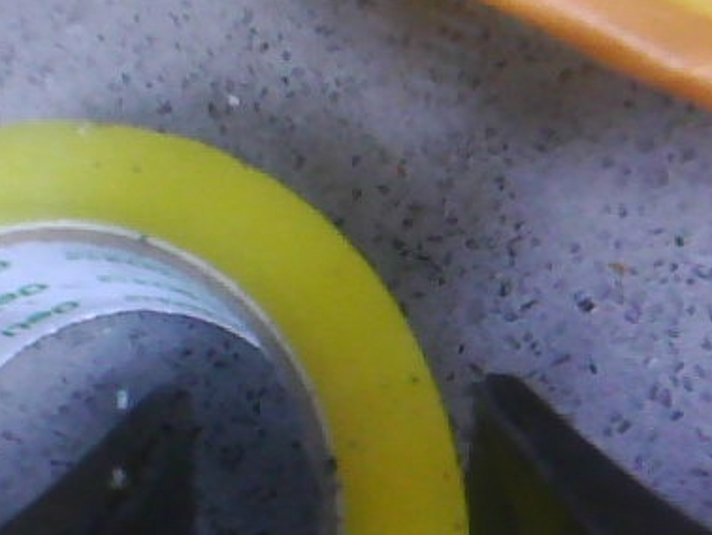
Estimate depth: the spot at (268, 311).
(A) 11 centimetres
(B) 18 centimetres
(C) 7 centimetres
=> A
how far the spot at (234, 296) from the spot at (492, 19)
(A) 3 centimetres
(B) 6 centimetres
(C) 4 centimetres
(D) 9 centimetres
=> D
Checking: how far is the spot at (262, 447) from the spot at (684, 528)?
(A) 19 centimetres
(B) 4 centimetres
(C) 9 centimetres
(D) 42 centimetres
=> C
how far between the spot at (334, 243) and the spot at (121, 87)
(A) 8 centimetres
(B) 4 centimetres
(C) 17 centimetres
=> A
